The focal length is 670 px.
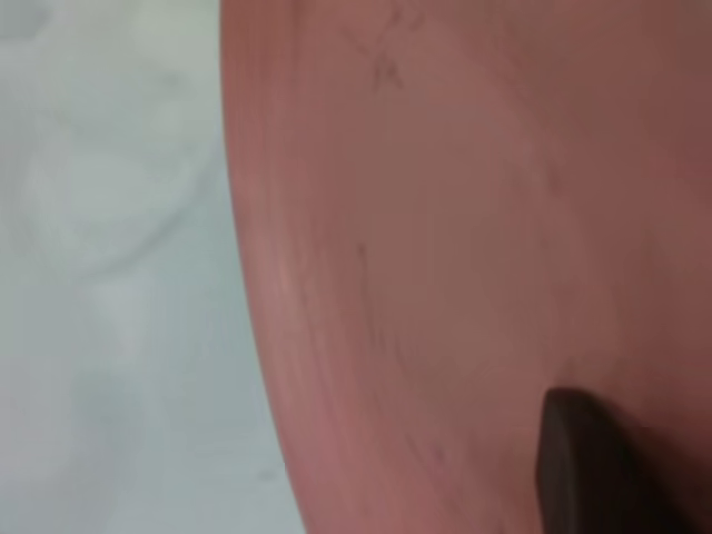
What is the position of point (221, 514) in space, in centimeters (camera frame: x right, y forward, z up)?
(-5.4, 28.5, -10.1)

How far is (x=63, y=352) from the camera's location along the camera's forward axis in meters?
0.319

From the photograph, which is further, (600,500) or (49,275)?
(49,275)

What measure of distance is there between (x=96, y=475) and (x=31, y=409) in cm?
4.5

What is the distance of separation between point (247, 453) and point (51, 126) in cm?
20.4

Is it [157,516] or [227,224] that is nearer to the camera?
[157,516]

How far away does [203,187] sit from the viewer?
335 mm

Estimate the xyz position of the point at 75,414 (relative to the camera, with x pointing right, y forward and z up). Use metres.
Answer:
(-0.124, 0.308, -0.064)

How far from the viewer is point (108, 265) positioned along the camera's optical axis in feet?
1.082

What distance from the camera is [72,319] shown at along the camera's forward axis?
323mm

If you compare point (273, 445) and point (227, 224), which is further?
point (227, 224)

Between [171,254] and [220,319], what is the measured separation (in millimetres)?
43

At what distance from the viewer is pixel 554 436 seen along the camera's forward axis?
116 mm

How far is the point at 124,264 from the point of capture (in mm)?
329

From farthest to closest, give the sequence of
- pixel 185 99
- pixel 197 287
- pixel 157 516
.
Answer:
pixel 185 99, pixel 197 287, pixel 157 516

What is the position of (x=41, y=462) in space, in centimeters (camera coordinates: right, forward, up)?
(-13.7, 30.3, -8.4)

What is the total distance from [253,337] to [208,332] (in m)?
0.022

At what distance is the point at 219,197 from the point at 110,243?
0.190ft

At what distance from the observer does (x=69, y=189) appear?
347 mm

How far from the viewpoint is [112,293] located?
325 mm

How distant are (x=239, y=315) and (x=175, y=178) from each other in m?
0.081

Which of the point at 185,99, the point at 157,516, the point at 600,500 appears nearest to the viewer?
the point at 600,500

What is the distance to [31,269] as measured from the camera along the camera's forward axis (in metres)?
0.335
